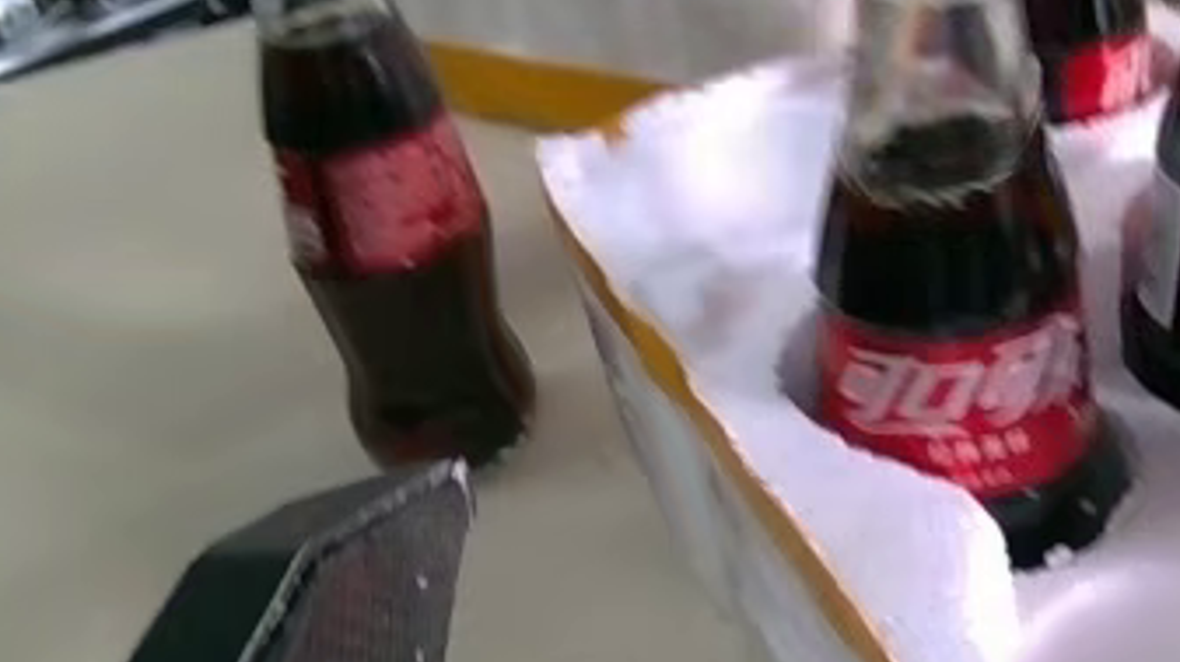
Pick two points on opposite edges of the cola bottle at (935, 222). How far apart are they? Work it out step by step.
True size ~ 4.2 cm
Edges: (820, 245), (1064, 197)
Size in the image = sqrt((1064 - 820)**2 + (245 - 197)**2) = 249 px
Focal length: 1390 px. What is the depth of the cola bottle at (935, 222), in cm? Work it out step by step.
Distance from the camera = focal length * true size / size in the image = 1390 * 4.2 / 249 = 23.4 cm
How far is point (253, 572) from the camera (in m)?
0.074
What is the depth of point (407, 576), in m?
0.088
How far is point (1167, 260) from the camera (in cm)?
27.7
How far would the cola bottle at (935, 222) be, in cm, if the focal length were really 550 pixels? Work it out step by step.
Distance from the camera = focal length * true size / size in the image = 550 * 4.2 / 249 = 9.3 cm
